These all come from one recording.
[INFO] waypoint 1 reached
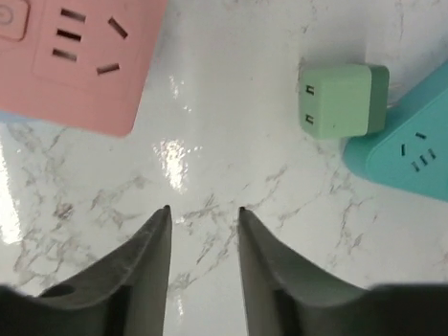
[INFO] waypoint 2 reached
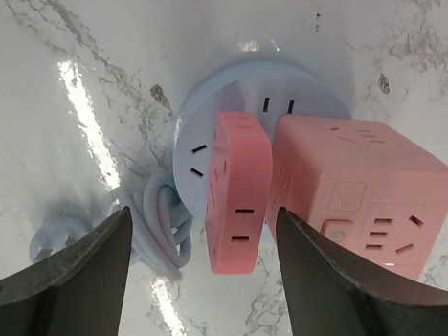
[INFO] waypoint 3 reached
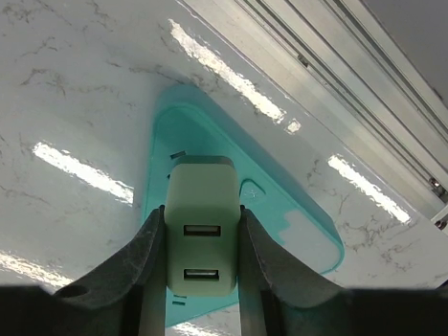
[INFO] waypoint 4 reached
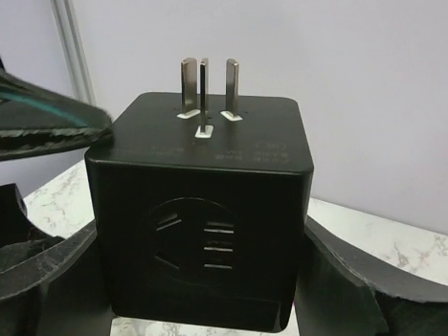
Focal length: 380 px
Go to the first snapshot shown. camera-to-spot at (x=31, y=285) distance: 9.4 inches
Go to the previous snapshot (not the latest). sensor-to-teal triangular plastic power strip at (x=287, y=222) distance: 10.0 inches
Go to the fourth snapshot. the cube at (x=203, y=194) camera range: 3.8 inches
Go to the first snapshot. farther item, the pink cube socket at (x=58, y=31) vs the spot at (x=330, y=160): the spot at (x=330, y=160)
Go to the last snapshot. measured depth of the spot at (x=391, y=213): 24.7 inches
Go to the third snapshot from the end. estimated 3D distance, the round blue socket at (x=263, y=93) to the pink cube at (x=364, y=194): 2.7 inches
